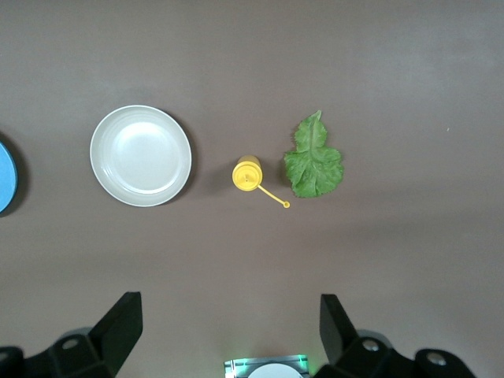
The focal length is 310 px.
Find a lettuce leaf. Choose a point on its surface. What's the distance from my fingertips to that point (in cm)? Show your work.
Where the fingertips would meet: at (233, 301), depth ≈ 16.4 cm
Lettuce leaf: at (313, 167), depth ≈ 60.8 cm
Ahead = object depth - fingertip depth = 60.8 - 16.4 = 44.4 cm
Right of the fingertips ≈ 13.0 cm
Down from the fingertips ≈ -10.5 cm
Distance = sqrt(ahead^2 + right^2 + down^2) = sqrt(44.4^2 + 13.0^2 + (-10.5)^2) = 47.4 cm
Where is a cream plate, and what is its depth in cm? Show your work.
Location: (140, 149)
Edge pixels: (103, 119), (177, 193)
Size in pixels = sqrt((177 - 103)^2 + (193 - 119)^2) = 105 px
True size ≈ 19.8 cm
Distance = focal length * true size / size in pixels = 310 * 19.8 / 105 = 58.5 cm
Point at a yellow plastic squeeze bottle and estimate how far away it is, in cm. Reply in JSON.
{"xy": [247, 172], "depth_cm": 47.0}
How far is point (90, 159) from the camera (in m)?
0.618
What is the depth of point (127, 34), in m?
0.569
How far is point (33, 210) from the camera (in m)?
0.640
